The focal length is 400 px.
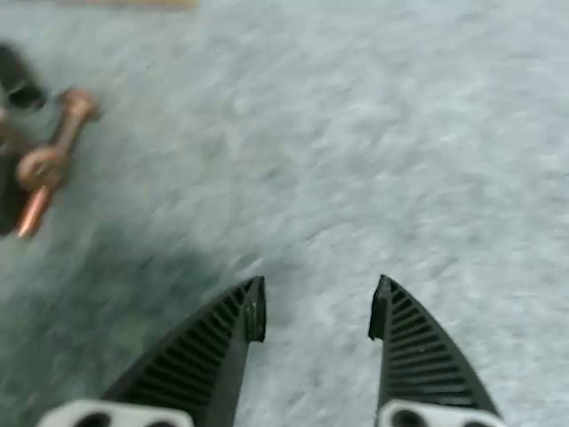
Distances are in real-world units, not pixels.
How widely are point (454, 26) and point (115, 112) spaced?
7.36 inches

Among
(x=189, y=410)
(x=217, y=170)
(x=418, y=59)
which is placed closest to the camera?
(x=189, y=410)

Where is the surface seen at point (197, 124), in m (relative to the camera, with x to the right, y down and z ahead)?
(-0.047, -0.043, 0.192)

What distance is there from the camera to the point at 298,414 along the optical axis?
15.2 cm

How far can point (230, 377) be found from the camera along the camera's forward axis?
97mm

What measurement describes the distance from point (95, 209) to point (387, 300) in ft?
0.431

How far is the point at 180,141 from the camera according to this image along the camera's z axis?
188 millimetres

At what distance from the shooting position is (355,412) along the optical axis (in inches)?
6.04

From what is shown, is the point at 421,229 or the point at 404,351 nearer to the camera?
the point at 404,351

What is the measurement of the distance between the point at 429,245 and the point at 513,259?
3.7cm

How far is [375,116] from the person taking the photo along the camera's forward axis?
20.0 centimetres

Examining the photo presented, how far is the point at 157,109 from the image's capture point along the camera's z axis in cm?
19.4

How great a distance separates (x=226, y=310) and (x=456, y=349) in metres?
0.057

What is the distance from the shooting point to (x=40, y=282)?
0.535 ft

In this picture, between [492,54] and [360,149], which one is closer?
[360,149]

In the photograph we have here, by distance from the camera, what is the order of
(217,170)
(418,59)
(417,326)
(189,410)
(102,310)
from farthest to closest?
(418,59)
(217,170)
(102,310)
(417,326)
(189,410)

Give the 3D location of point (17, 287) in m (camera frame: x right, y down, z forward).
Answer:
(-0.112, 0.030, 0.162)

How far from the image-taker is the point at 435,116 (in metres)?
0.202

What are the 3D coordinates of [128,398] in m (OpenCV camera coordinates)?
(-0.032, 0.036, 0.078)

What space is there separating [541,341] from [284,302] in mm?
108

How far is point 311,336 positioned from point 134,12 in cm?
19.1

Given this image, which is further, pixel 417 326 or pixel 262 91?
pixel 262 91

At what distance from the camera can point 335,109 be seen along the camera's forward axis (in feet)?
0.656
